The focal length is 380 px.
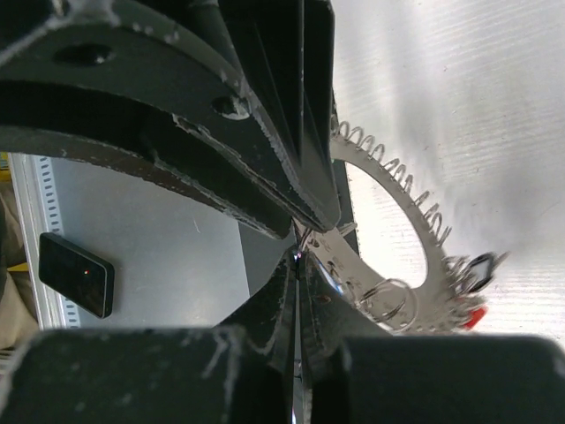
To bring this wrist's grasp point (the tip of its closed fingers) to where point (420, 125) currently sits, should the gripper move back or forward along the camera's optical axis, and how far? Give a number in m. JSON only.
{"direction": "forward", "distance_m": 0.148}

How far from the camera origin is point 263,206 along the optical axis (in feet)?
0.47

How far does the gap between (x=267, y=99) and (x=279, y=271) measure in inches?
2.05

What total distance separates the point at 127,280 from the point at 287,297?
1.533 feet

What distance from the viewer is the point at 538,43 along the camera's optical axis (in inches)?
9.86

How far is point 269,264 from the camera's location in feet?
1.27

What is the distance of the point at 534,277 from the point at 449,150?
111 millimetres

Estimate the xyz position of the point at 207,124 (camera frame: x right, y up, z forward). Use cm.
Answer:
(-1.7, 2.1, 9.1)

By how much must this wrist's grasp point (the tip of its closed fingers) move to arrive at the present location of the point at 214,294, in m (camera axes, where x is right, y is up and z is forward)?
(-0.082, -0.074, 0.284)

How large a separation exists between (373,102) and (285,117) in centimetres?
22.2

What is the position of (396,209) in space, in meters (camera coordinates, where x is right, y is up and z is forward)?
(0.096, 0.002, 0.315)

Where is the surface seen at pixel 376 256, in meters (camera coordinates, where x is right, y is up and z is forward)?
(0.082, -0.039, 0.327)

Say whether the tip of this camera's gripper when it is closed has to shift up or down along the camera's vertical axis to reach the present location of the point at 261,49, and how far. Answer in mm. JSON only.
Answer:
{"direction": "up", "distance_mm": 66}

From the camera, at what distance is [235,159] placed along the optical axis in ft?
0.35

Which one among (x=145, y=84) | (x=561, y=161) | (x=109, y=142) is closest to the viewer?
(x=145, y=84)

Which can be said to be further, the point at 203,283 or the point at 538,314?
the point at 203,283

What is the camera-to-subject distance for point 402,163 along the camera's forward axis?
307mm

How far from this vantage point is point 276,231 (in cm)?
15.0

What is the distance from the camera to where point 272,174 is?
11.3cm

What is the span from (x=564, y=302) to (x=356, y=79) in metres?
0.23

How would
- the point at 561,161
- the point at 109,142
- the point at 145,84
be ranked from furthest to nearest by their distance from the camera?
the point at 561,161 → the point at 109,142 → the point at 145,84

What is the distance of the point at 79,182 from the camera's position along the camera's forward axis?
546 mm

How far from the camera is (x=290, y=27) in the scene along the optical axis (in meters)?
0.11

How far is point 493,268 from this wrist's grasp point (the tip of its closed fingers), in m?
0.20

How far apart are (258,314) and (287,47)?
0.245 feet

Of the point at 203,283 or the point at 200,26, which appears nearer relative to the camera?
the point at 200,26
